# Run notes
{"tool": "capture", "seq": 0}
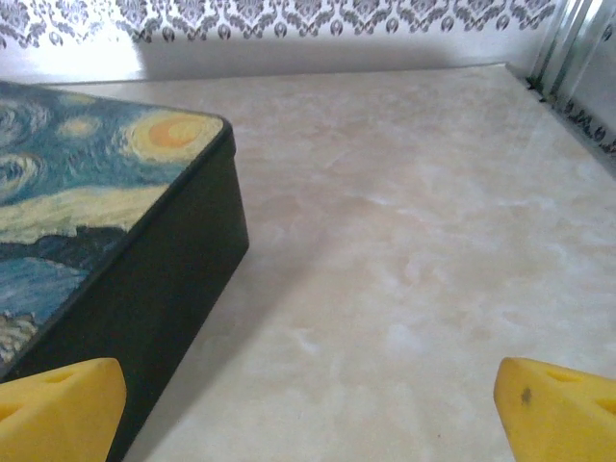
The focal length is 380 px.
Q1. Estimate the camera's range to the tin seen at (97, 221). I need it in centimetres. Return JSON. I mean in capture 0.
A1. {"result_cm": 13.6}

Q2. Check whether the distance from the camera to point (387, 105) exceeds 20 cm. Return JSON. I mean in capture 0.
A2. {"result": true}

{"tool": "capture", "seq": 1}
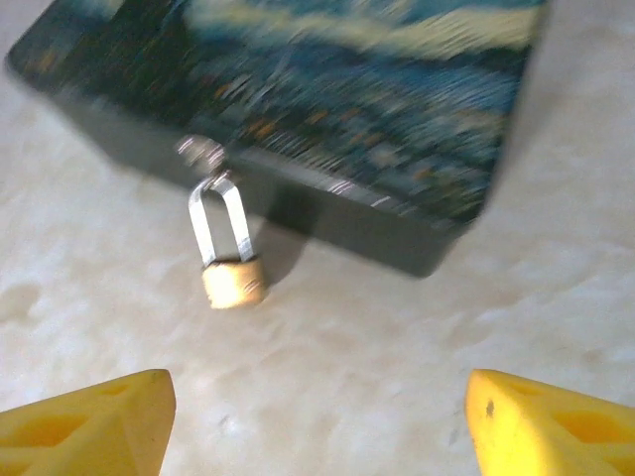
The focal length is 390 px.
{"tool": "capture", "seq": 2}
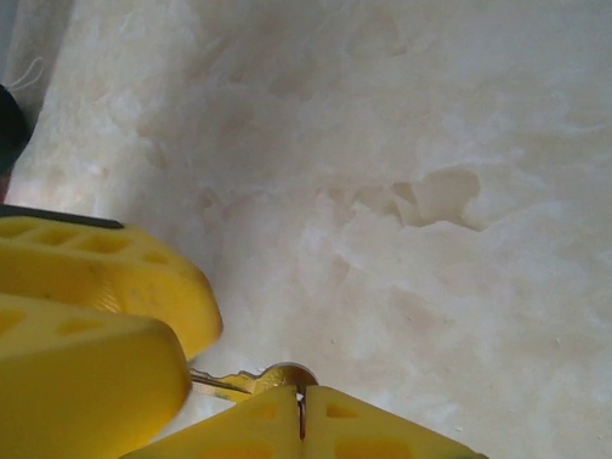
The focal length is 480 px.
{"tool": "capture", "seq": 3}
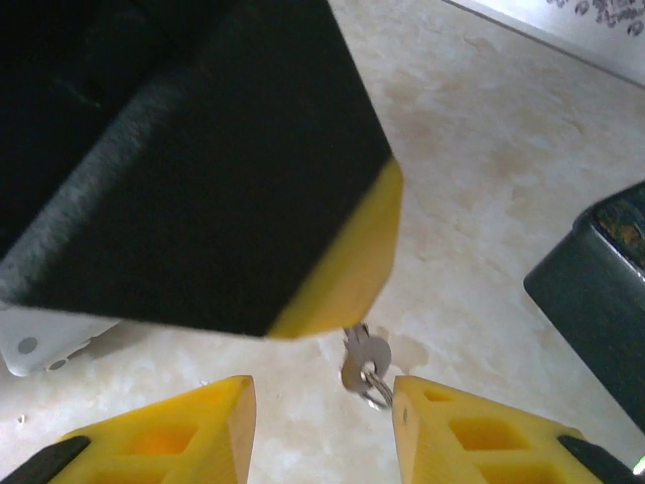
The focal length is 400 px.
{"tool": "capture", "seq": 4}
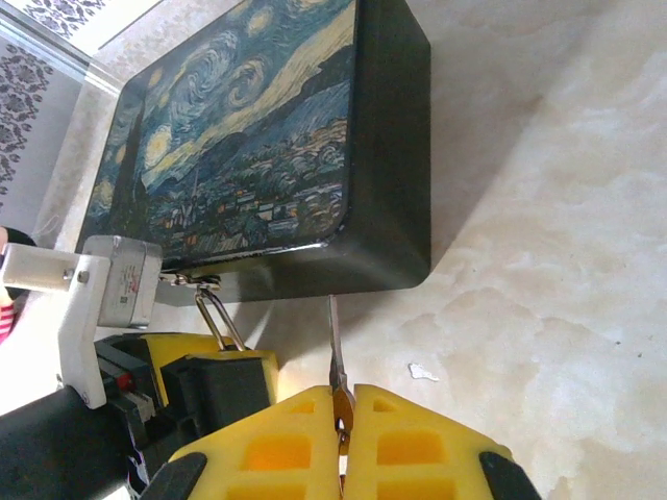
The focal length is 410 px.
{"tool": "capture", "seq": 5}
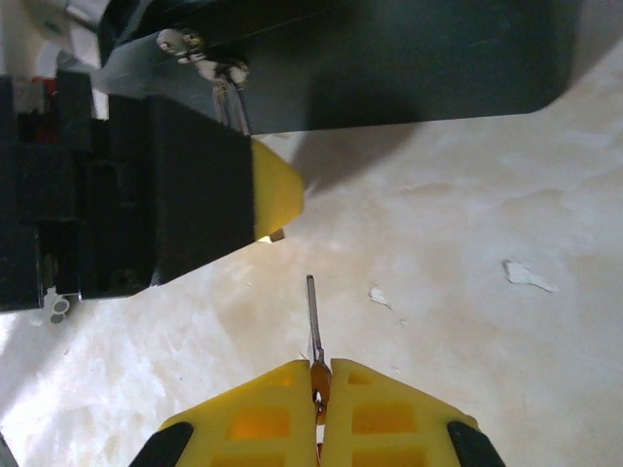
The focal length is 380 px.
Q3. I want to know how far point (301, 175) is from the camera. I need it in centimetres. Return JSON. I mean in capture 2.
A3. {"result_cm": 26.0}

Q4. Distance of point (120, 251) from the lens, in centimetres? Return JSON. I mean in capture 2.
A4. {"result_cm": 10.5}

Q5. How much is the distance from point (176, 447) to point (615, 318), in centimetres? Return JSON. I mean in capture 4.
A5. {"result_cm": 19.8}

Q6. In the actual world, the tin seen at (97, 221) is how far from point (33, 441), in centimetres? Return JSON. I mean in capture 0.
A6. {"result_cm": 8.7}

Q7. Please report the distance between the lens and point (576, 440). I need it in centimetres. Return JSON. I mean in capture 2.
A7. {"result_cm": 17.2}

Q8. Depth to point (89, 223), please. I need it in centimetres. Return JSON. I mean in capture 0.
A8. {"result_cm": 13.6}

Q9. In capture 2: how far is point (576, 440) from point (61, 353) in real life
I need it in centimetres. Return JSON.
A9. {"result_cm": 17.9}

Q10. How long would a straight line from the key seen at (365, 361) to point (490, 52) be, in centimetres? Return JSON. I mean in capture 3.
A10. {"result_cm": 48.1}

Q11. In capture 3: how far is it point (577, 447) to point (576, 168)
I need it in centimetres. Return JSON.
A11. {"result_cm": 37.6}

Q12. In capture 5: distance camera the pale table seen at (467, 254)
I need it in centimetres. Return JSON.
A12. {"result_cm": 13.8}

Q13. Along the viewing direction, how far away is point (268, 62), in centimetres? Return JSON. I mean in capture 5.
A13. {"result_cm": 14.8}

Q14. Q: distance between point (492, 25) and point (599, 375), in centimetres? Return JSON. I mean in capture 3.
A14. {"result_cm": 43.6}

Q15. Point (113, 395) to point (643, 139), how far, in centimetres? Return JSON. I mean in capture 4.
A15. {"result_cm": 26.7}

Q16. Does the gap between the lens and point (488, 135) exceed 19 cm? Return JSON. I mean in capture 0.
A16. {"result": true}

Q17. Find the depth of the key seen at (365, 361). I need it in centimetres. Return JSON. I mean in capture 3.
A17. {"result_cm": 10.2}

